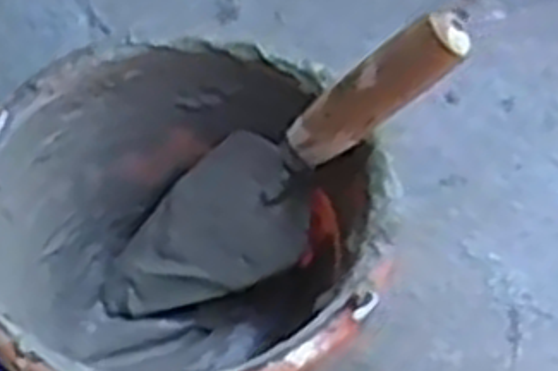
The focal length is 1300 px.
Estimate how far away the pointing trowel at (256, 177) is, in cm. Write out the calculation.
Endpoints: (103, 281), (466, 56)
Physical size ≈ 26.2 cm
Apparent size = √((466 - 103)² + (281 - 56)²) = 427 px
Depth = focal length × physical size / apparent size = 1300 × 26.2 / 427 = 79.8 cm
